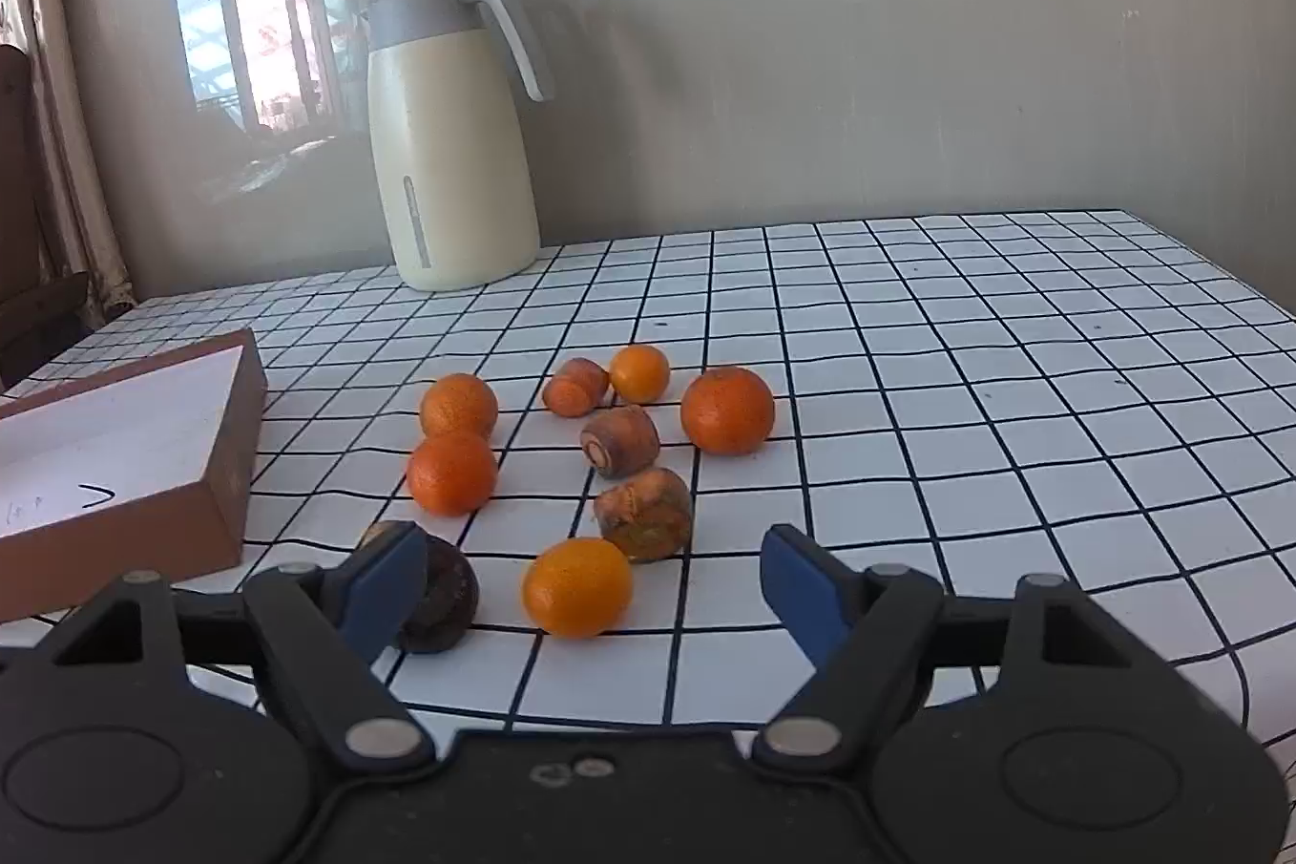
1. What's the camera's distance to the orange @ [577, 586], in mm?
about 222 mm
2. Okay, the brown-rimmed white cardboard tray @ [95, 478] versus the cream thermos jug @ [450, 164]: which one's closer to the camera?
the brown-rimmed white cardboard tray
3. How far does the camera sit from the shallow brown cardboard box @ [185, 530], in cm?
about 28 cm
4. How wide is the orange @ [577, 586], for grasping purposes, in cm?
about 4 cm
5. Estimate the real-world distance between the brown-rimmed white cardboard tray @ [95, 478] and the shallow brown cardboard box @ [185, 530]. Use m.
about 0.18 m
